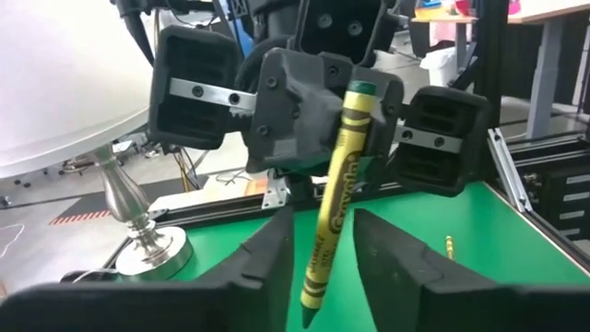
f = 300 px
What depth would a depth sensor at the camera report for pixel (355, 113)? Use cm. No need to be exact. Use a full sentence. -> Pixel (355, 113) sits 9 cm from the camera.
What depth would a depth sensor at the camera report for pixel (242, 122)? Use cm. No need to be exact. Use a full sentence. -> Pixel (242, 122) sits 17 cm from the camera.
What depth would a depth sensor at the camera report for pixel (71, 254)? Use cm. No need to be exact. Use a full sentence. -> Pixel (71, 254) sits 222 cm from the camera.
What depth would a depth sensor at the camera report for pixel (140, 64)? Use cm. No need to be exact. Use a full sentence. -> Pixel (140, 64) sits 41 cm from the camera.
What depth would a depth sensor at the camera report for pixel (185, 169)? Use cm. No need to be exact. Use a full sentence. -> Pixel (185, 169) sits 116 cm from the camera.
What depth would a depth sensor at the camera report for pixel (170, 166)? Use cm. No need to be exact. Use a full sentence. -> Pixel (170, 166) sits 345 cm from the camera.
